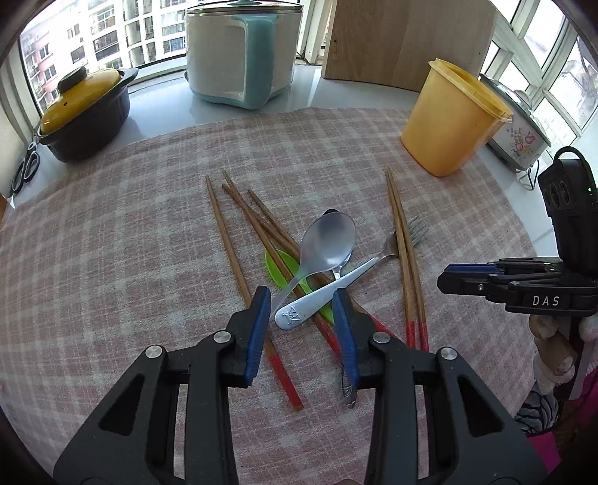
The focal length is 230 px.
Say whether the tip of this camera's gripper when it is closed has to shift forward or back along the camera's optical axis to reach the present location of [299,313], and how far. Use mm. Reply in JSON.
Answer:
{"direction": "forward", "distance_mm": 21}

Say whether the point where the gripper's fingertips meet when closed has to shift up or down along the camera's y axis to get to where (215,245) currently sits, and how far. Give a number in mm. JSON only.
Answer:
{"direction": "up", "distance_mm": 27}

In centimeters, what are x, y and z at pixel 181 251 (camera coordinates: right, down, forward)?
(-10.0, 1.3, 17.6)

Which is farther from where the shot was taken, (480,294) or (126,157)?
(126,157)

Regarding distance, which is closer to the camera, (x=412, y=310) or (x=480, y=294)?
(x=480, y=294)

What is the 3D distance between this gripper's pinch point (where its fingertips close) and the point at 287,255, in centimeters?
5.9

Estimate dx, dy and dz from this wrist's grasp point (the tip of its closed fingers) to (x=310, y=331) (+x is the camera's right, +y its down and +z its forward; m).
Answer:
(0.008, 0.039, 0.034)

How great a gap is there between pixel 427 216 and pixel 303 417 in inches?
9.44

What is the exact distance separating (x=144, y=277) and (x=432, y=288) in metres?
0.267

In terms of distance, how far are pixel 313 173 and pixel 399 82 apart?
1.343 ft

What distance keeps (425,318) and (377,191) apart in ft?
0.471

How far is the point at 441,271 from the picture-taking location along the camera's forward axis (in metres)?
0.210

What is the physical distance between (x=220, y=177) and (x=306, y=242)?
115 mm

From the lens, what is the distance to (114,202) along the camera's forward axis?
18.3 centimetres

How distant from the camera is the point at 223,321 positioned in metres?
0.158

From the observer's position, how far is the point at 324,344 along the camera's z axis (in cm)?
16.2

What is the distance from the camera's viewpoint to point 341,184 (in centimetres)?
23.7

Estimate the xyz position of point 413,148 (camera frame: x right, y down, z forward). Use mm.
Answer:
(160, -123, 280)

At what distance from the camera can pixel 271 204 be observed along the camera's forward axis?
212 mm

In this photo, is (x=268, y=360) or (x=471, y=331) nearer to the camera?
(x=268, y=360)

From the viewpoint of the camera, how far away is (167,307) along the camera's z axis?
15.3cm

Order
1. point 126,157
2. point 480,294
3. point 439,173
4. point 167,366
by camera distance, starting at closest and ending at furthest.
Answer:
point 167,366 < point 480,294 < point 126,157 < point 439,173

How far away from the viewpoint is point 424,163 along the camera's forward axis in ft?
0.906

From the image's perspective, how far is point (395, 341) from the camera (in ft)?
0.243

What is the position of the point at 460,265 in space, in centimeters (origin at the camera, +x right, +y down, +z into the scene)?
(13.7, 2.5, 16.1)

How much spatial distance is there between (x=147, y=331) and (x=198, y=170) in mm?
163

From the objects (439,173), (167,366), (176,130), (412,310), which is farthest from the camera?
(439,173)
